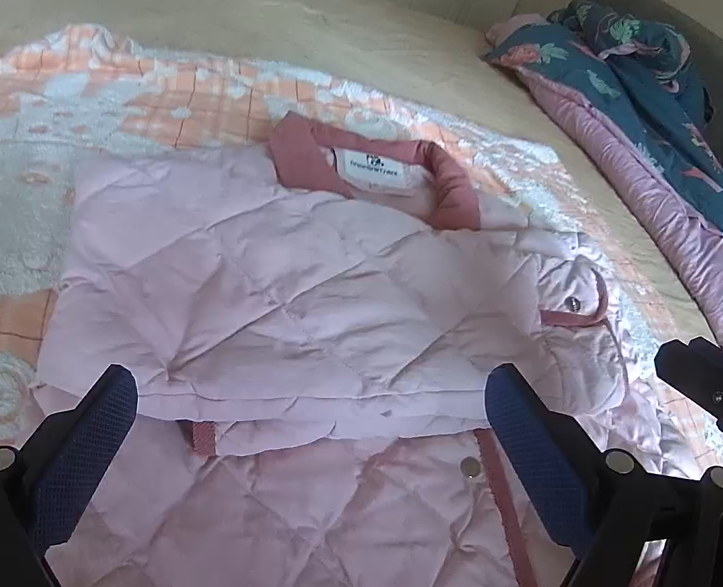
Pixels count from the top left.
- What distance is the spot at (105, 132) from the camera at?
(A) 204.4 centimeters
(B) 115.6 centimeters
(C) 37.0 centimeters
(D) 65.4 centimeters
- C
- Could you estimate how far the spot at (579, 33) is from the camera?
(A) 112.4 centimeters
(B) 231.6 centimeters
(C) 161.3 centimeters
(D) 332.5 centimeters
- A
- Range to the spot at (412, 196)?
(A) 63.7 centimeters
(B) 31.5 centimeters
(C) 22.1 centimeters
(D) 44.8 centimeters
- D
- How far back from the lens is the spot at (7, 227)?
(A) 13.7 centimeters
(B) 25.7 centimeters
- B
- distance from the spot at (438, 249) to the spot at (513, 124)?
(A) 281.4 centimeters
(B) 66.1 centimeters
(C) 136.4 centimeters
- B
